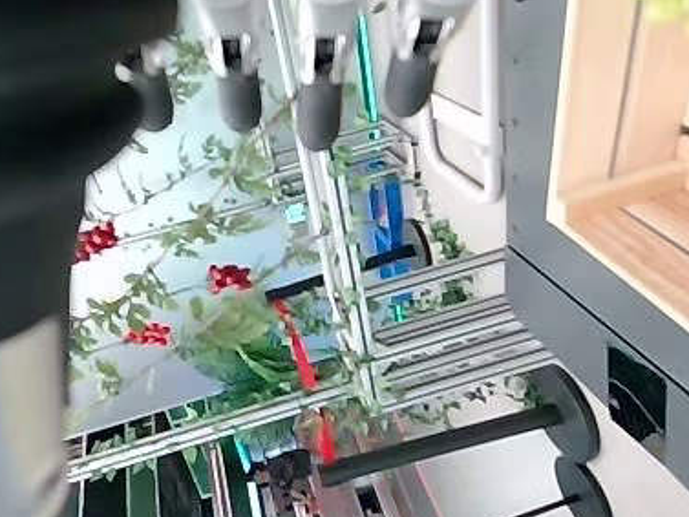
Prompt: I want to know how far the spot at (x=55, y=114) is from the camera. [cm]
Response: Around 6.4 centimetres.

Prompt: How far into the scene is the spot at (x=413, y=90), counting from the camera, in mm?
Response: Around 211 millimetres.

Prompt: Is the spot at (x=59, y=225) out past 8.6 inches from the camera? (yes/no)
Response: no

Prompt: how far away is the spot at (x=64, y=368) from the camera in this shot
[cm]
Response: About 10.9 centimetres from the camera.

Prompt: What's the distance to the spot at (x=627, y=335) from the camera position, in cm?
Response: About 85.7 centimetres from the camera.

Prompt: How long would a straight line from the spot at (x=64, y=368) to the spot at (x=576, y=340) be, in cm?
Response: Estimated: 97.8 centimetres.

